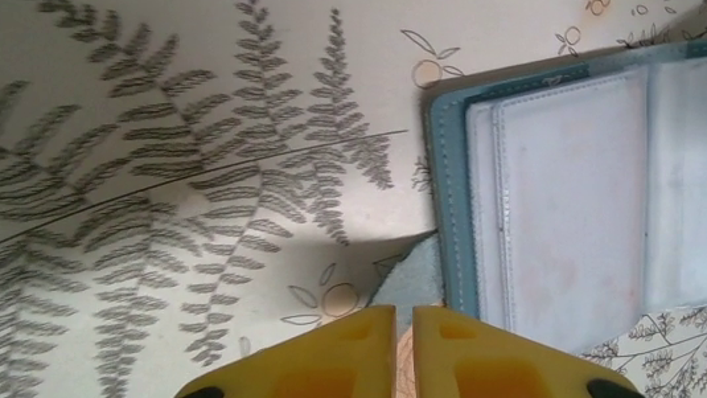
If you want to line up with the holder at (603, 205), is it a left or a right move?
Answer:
Right.
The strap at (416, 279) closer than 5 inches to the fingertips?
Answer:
Yep.
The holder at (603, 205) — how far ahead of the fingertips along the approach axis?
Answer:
71 millimetres.
